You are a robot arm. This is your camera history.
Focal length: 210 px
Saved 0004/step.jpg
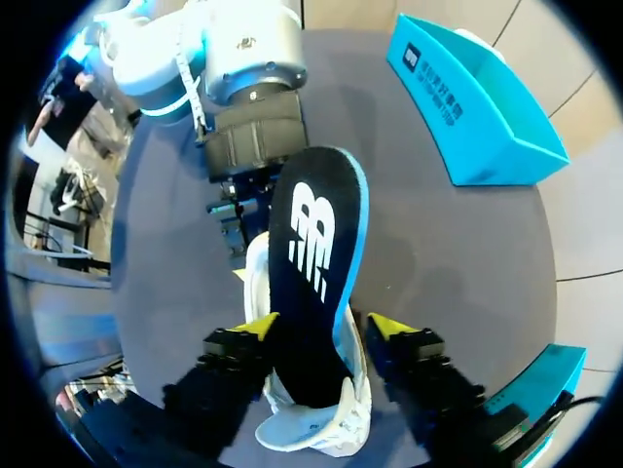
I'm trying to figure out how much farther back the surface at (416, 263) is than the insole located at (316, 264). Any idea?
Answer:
~145 mm
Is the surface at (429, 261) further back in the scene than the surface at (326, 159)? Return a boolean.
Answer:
True
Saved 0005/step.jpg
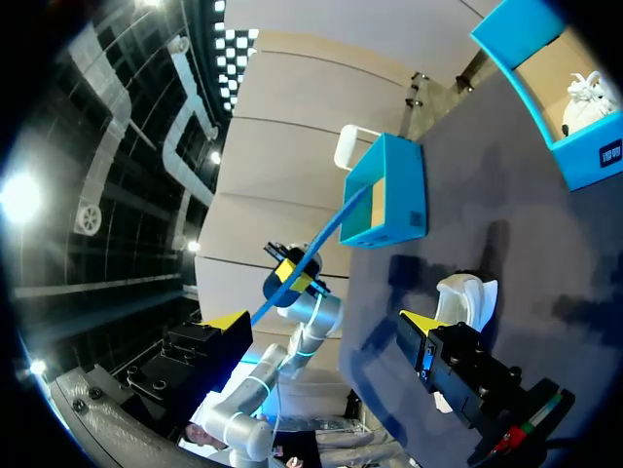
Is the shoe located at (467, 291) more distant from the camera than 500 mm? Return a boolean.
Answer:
False
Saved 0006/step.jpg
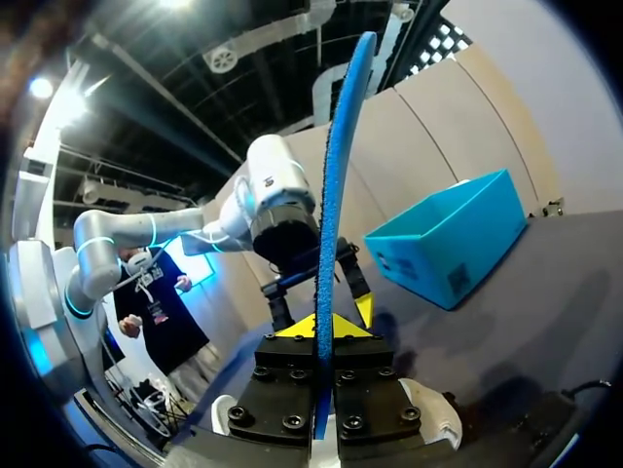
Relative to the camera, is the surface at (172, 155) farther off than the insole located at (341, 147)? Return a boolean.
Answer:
True
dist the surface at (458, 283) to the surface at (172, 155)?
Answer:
~5593 mm
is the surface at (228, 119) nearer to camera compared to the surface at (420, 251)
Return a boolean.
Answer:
False
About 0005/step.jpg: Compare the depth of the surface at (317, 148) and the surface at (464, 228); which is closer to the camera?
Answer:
The surface at (464, 228)
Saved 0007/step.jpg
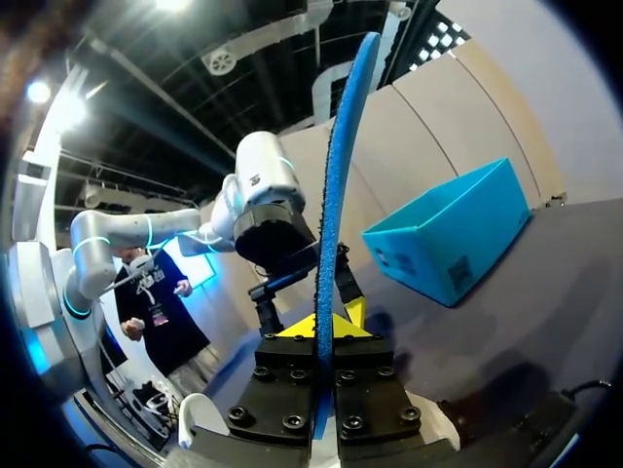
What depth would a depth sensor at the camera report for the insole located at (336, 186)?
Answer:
~76 mm
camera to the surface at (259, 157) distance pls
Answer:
~299 mm
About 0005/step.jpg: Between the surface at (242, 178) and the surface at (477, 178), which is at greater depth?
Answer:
The surface at (242, 178)
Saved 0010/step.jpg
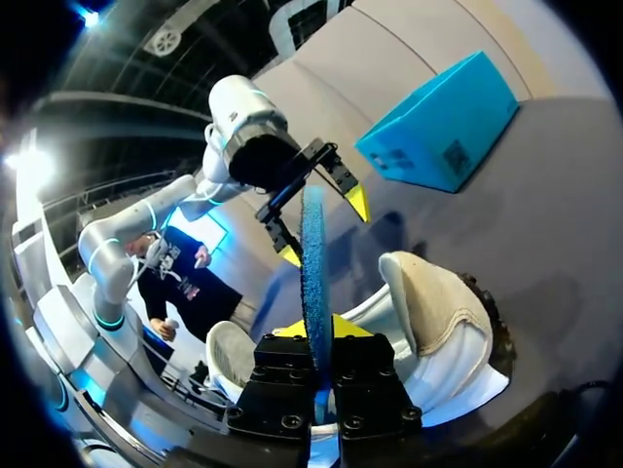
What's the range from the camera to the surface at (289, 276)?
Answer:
~677 mm
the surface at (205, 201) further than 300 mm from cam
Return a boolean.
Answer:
True
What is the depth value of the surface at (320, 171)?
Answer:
~1551 mm
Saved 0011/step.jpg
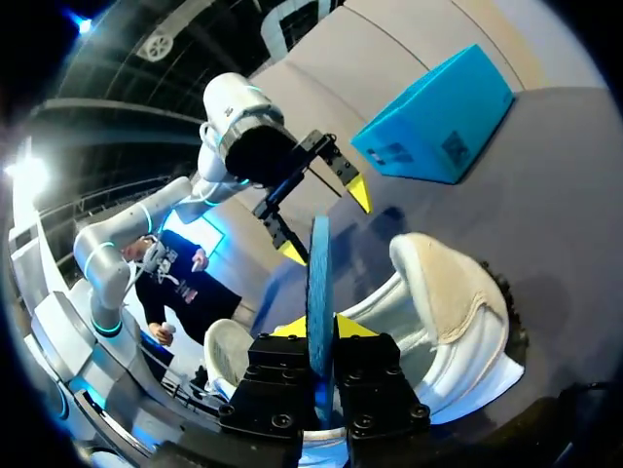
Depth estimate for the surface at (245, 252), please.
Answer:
~2020 mm
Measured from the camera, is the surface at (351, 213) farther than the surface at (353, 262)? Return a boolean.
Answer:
True
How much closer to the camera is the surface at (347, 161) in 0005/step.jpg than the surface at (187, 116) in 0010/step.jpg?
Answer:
1659 mm
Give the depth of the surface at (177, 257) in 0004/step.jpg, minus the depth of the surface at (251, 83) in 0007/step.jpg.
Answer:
-2917 mm
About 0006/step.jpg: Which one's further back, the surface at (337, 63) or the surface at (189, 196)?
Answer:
The surface at (189, 196)
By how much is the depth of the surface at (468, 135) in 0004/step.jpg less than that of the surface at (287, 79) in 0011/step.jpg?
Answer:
1144 mm
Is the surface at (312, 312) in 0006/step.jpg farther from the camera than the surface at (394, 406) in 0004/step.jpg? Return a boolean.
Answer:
True
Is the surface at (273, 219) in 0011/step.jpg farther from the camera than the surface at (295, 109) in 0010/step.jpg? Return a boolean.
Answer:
False
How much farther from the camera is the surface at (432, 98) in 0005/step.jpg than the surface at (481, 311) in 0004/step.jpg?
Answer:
1280 mm
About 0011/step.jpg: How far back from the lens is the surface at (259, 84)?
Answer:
~1296 mm
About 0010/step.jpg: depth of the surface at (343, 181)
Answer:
~210 mm
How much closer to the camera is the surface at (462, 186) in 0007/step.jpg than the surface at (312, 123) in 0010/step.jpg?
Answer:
1006 mm
